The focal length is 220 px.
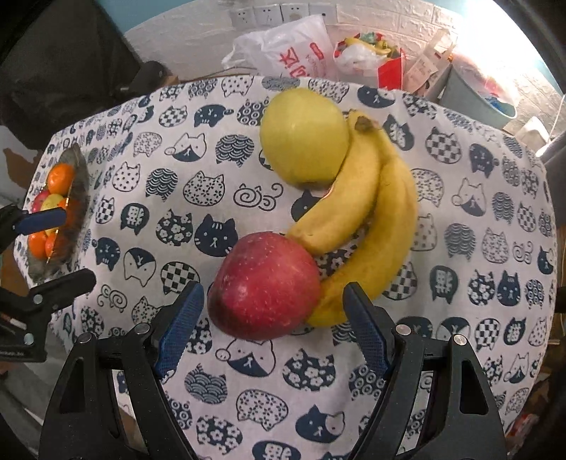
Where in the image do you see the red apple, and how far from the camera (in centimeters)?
[265,287], 11.3 centimeters

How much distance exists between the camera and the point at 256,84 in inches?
7.91

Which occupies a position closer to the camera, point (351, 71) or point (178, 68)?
point (351, 71)

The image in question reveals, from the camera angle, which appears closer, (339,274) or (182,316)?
(182,316)

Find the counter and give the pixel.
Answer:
[478,219]

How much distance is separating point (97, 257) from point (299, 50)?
0.652 meters

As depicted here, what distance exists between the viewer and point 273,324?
0.113m

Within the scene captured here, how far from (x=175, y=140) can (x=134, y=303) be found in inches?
7.14

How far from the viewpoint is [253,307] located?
0.363 feet

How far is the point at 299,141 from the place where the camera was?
0.142 metres

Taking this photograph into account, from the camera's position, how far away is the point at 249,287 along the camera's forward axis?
113 mm

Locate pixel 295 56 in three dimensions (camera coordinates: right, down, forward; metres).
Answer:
(0.061, -0.479, 0.465)

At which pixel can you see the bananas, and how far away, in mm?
[390,230], 136 mm

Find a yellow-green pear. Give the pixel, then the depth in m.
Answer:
(304, 136), 0.140 m

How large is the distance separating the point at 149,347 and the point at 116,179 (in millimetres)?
224

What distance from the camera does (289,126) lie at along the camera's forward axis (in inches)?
5.49

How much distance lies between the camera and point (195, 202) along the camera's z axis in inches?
7.72

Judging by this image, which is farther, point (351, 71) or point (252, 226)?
point (351, 71)

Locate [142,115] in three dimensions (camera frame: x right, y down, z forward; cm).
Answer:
(-17.4, -15.0, 22.2)

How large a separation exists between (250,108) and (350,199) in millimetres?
146

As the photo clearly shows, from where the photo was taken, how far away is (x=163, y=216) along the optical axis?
0.650 ft
